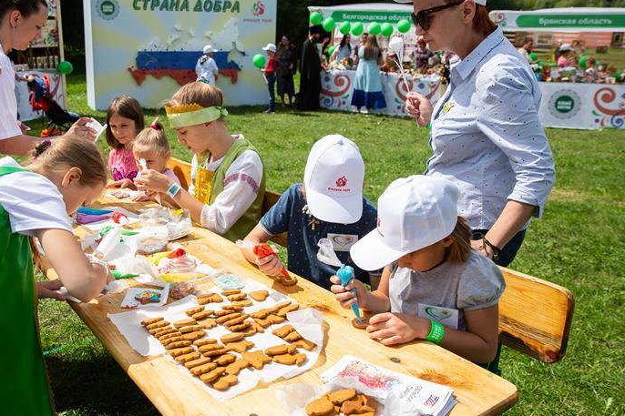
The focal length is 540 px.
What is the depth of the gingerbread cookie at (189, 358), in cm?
167.6
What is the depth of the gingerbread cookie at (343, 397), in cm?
145.6
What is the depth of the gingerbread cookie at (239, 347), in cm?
175.8
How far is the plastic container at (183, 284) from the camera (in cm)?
232.4
